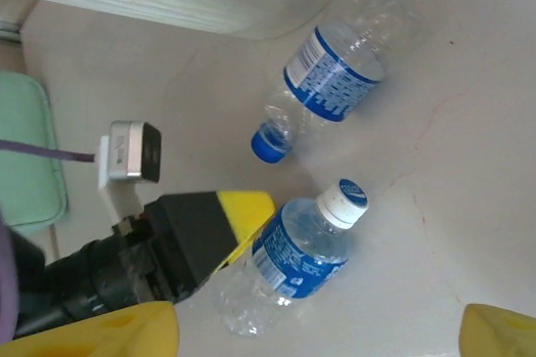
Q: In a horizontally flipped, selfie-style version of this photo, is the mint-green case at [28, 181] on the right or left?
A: Right.
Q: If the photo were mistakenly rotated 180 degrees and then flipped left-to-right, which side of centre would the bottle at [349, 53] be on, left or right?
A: Right.
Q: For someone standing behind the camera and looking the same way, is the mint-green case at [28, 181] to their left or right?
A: Left.
